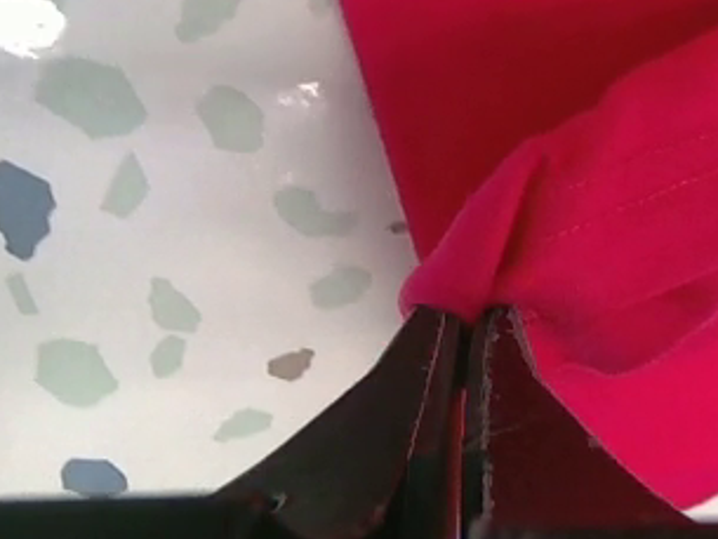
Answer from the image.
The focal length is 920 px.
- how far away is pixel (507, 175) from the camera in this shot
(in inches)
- 5.7 in.
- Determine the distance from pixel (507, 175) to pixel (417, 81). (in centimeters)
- 5.1 cm.
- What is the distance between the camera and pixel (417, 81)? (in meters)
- 0.188 m.
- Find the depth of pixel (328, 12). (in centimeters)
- 18.2 cm.
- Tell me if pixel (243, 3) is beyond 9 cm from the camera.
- Yes.
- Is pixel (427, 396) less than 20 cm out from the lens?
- Yes.
